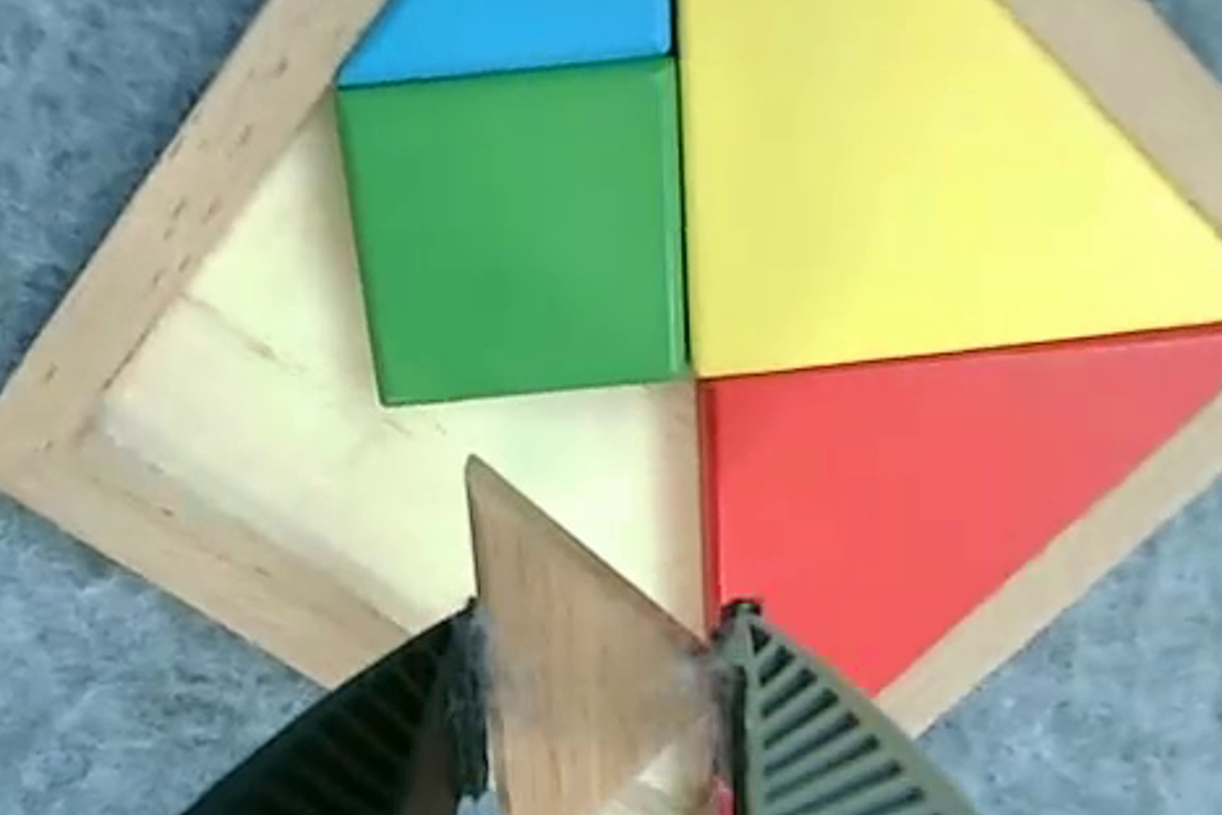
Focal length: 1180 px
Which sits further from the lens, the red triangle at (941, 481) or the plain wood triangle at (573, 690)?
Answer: The red triangle.
